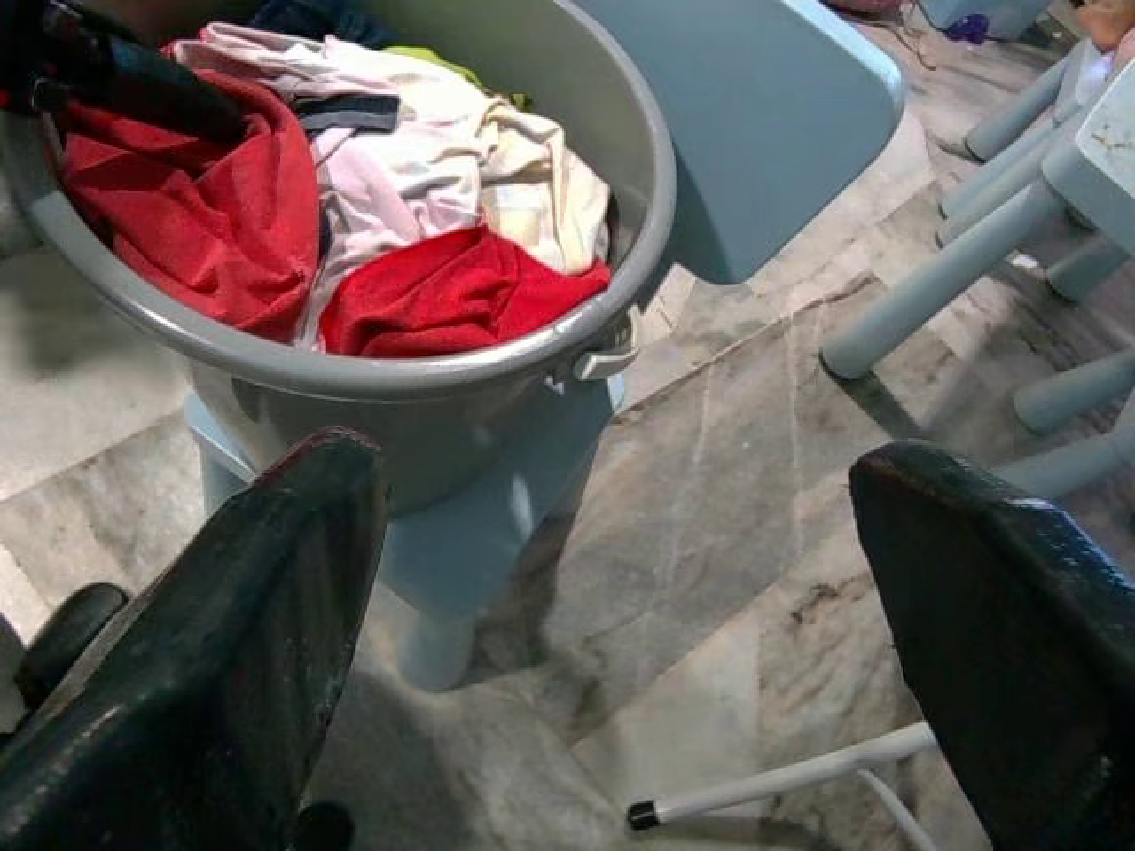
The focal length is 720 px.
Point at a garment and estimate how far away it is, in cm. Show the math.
Position in the image: (463, 291)
Edges: (322, 326), (549, 269)
Span in the image = sqrt((549 - 322)**2 + (326 - 269)**2) = 234 px
True span ~ 11.8 cm
Distance from the camera = focal length * true span / span in the image = 720 * 11.8 / 234 = 36.3 cm
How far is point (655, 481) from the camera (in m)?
1.02
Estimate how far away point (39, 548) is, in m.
0.79
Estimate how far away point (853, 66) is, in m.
0.41
